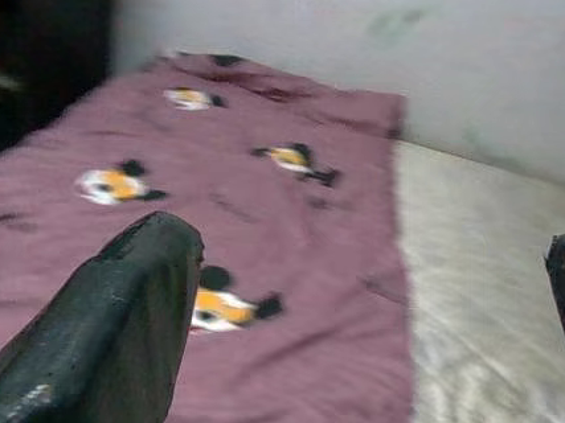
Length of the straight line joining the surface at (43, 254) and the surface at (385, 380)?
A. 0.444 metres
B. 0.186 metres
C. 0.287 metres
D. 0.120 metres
A
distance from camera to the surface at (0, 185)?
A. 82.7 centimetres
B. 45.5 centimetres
A
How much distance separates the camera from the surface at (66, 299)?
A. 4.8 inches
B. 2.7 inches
B
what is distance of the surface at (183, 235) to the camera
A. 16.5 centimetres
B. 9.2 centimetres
B
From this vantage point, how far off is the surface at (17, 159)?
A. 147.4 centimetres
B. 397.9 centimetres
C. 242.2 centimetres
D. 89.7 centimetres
D
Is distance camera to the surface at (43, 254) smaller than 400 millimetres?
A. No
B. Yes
A
